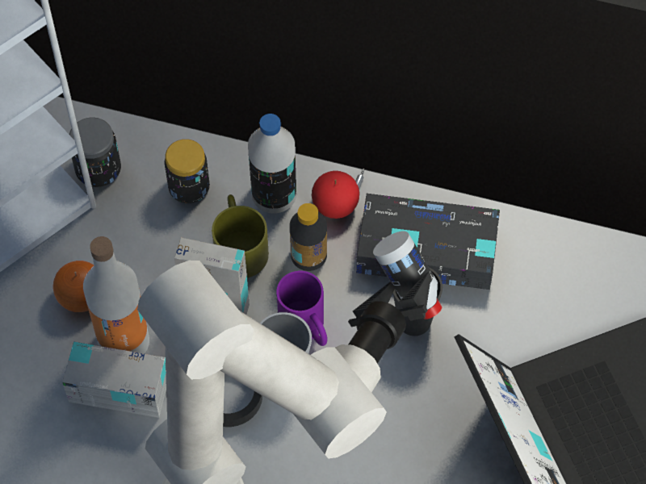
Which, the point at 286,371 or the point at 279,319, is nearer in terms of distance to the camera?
the point at 286,371

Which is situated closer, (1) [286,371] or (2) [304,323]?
(1) [286,371]

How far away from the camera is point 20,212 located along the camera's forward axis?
2775 millimetres

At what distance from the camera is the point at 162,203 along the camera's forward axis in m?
2.80

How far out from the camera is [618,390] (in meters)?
2.64

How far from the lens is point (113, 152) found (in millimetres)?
2757

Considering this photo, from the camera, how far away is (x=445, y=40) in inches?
117.22

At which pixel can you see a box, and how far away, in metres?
(115, 379), 2.581 metres

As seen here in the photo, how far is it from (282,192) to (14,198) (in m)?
0.41

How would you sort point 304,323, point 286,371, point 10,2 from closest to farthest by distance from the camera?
point 286,371 < point 10,2 < point 304,323

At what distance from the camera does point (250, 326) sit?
2.06 metres

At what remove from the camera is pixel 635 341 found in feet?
8.77

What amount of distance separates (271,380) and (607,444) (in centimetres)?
67.6

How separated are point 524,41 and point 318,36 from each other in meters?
0.37

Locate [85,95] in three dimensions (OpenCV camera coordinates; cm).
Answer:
(-45.3, -28.0, 346.3)

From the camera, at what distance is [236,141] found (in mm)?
2853

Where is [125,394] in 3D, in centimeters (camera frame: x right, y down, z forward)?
(-28.0, 21.6, 257.5)

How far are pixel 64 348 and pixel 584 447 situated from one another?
77.5 cm
